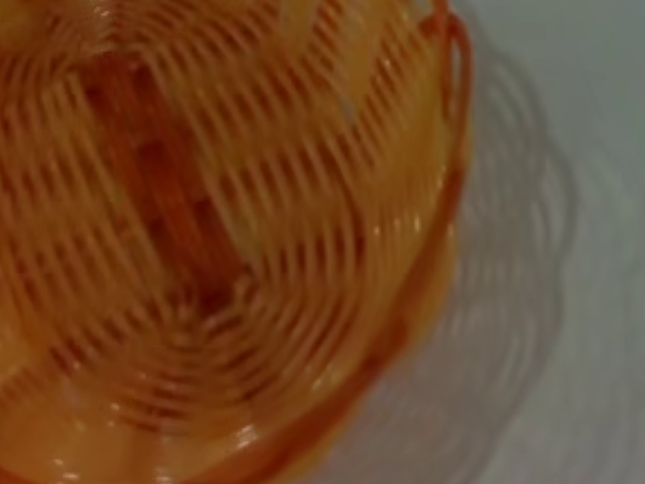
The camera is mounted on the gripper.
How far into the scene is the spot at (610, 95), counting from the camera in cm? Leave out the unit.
31.4

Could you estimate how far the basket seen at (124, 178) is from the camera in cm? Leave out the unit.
30.0

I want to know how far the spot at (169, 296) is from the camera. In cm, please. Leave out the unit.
28.5

